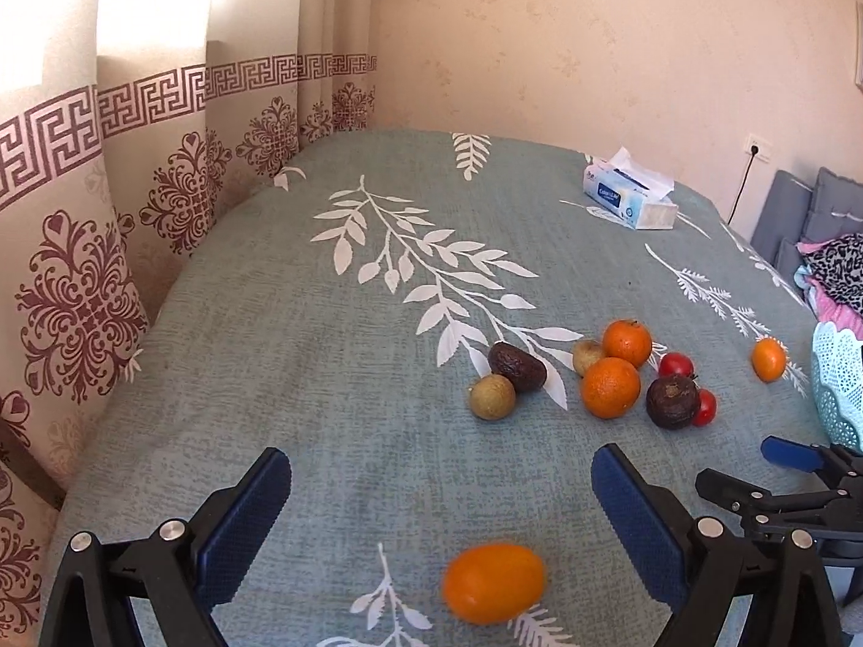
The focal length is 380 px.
**Who is nearer to the camera, the oval orange kumquat-like fruit at pixel (494, 581) or the dark brown wrinkled avocado?**
oval orange kumquat-like fruit

**Measure the width of the round tan-green fruit at pixel (492, 397) from the image. Measure in cm. Leave out the unit.**
2.7

**Distance of the oval orange kumquat-like fruit at pixel (494, 581) relative to the small tan fruit at pixel (587, 356) in cm? Leave out the unit.**
16.3

**How far apart, point to point, are the round tan-green fruit at pixel (492, 397) and the white-and-blue tissue box at pixel (629, 204) in cm? Leave out the unit.**
39.0

